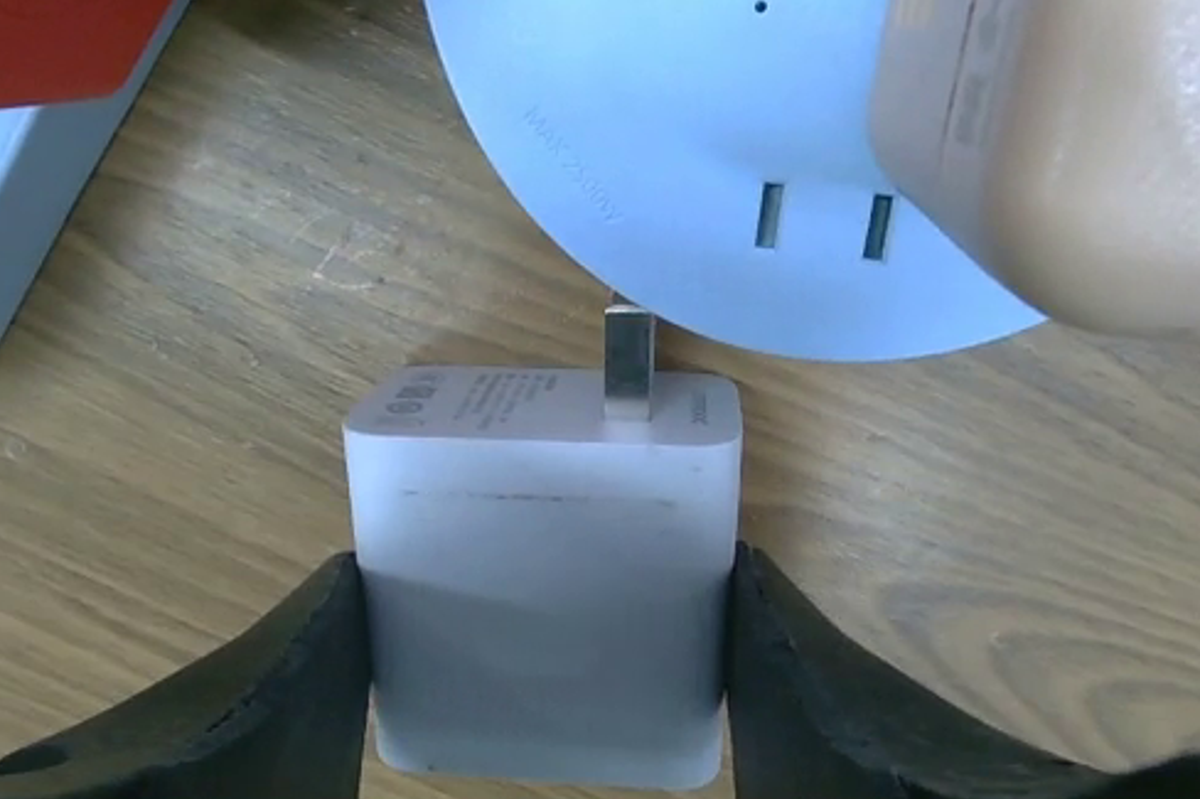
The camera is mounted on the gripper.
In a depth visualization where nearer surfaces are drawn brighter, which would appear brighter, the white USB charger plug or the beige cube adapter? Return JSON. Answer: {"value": "the beige cube adapter"}
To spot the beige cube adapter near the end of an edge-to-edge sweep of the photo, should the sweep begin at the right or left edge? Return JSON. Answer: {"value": "left"}
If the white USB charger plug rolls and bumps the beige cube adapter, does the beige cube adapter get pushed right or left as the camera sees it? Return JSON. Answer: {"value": "right"}
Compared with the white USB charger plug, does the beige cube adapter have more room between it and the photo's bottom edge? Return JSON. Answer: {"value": "yes"}
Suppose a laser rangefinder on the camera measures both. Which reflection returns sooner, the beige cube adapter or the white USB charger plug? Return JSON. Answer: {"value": "the beige cube adapter"}
